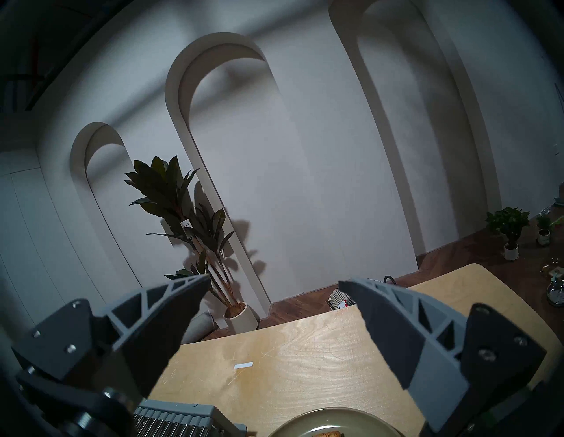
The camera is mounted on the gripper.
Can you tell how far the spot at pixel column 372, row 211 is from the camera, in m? 1.491m.
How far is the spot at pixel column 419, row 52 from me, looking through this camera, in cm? 132.2cm.
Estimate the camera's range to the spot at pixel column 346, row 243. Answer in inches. 62.1in.
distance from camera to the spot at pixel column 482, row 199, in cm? 151.0cm.
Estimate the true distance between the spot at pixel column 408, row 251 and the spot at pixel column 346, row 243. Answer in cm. 46.8cm.
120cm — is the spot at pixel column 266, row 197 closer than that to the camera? No.
